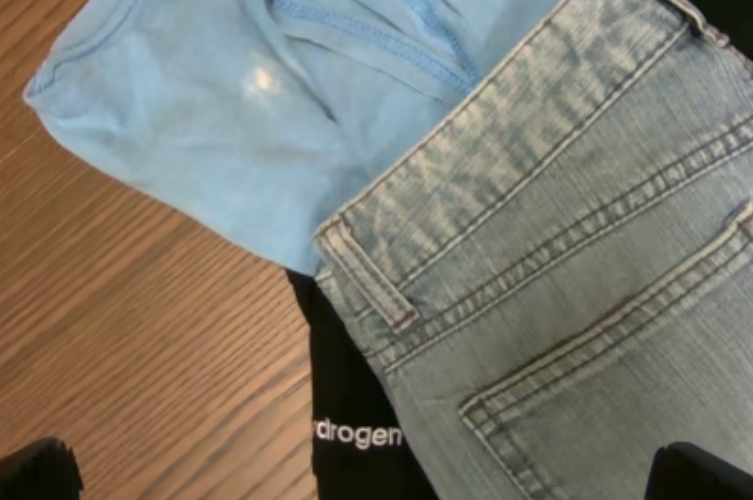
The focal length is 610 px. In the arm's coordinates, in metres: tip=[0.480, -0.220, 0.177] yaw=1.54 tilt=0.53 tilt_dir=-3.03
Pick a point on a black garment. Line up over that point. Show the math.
Black garment: at (354, 408)
Spot straight below the gripper: (395, 372)
Gap right in the image ~ -0.017 m
Gap up in the image ~ -0.018 m
Image right, in the arm's axes = (cos(yaw), sin(yaw)) = (cos(1.54), sin(1.54)) = (0.031, 1.000)
Image up, in the arm's axes = (-sin(yaw), cos(yaw)) = (-1.000, 0.031)
Move = gap right * image right + gap up * image up = -0.017 * (0.031, 1.000) + (-0.018) * (-1.000, 0.031) = (0.017, -0.018) m
Target = tip + move = (0.480, -0.220) + (0.017, -0.018) = (0.497, -0.238) m
Length of the move = sqrt(0.017**2 + (-0.018)**2) = 0.025 m
Lined up to begin with (within 0.02 m)? 0.025 >= 0.02, so no
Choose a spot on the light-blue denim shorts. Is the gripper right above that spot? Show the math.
Light-blue denim shorts: at (669, 254)
Spot straight below the gripper: (395, 372)
Gap right in the image ~ 0.101 m
Gap up in the image ~ 0.045 m
Image right, in the arm's axes = (cos(yaw), sin(yaw)) = (cos(1.54), sin(1.54)) = (0.031, 1.000)
Image up, in the arm's axes = (-sin(yaw), cos(yaw)) = (-1.000, 0.031)
Move = gap right * image right + gap up * image up = 0.101 * (0.031, 1.000) + 0.045 * (-1.000, 0.031) = (-0.042, 0.102) m
Target = tip + move = (0.480, -0.220) + (-0.042, 0.102) = (0.438, -0.118) m
Length of the move = sqrt((-0.042)**2 + 0.102**2) = 0.110 m
Lined up (within 0.02 m)? 0.110 >= 0.02, so no
